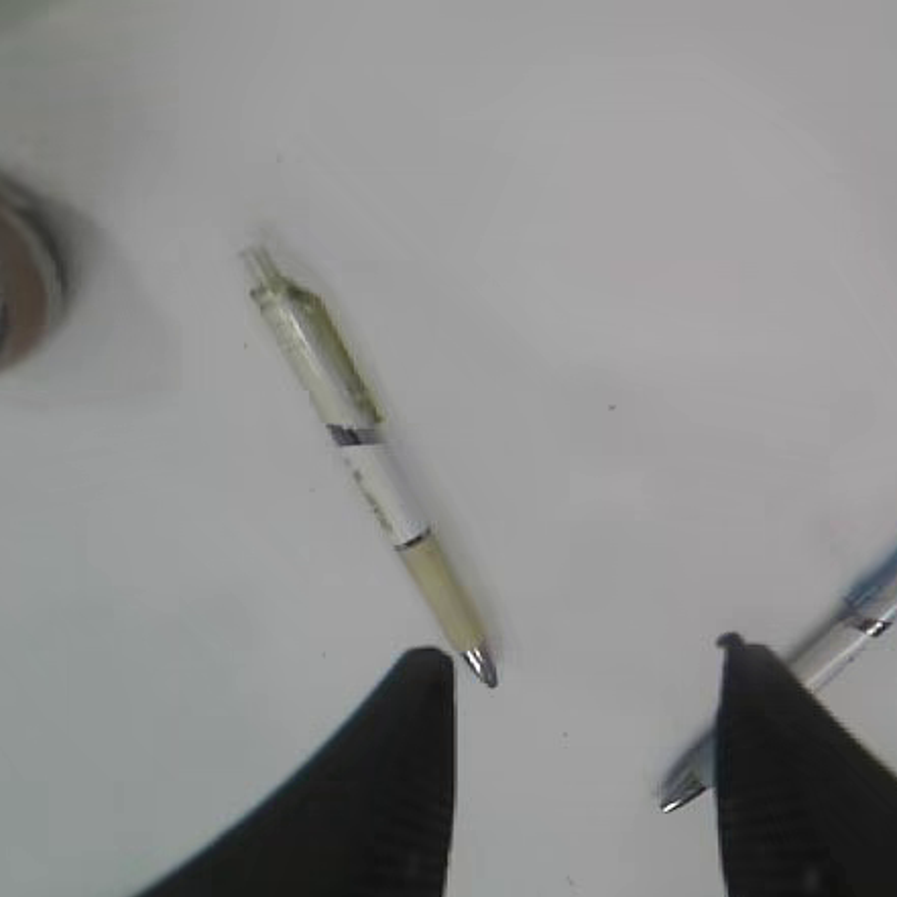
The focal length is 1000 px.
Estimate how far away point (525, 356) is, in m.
0.299
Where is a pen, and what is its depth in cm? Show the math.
Location: (306, 330)
Edges: (257, 246), (497, 674)
Apparent size = sqrt((497 - 257)**2 + (674 - 246)**2) = 491 px
Real size ~ 14.6 cm
Distance = focal length * real size / apparent size = 1000 * 14.6 / 491 = 29.7 cm
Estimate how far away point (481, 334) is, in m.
0.296
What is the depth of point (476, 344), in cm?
29.6
